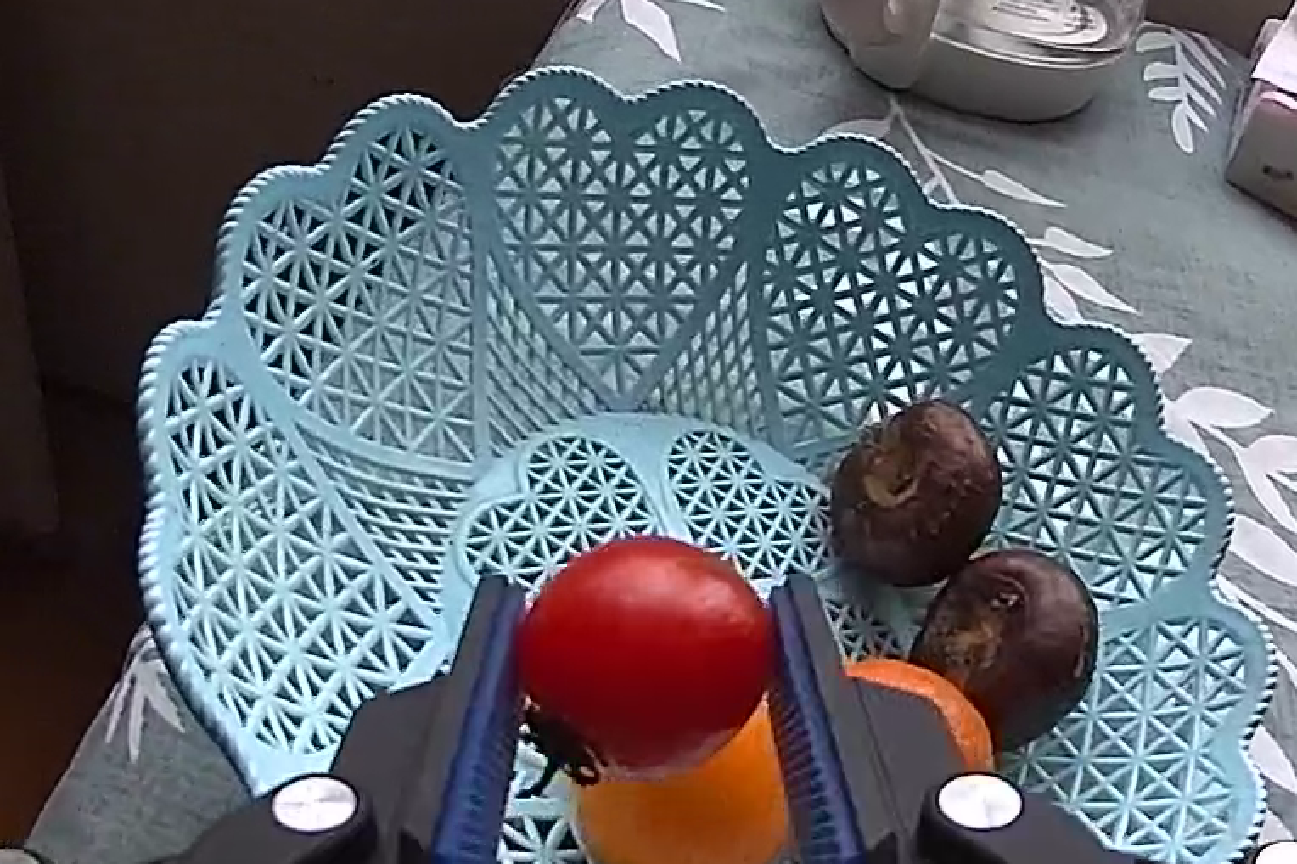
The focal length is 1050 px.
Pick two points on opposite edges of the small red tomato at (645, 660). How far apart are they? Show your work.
Actual size ≈ 2.7 cm
Edge pixels: (645, 537), (645, 774)
Size in pixels = 774 - 537 = 237 px
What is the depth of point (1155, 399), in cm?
22.4
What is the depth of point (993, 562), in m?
0.198
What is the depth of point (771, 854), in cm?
15.7
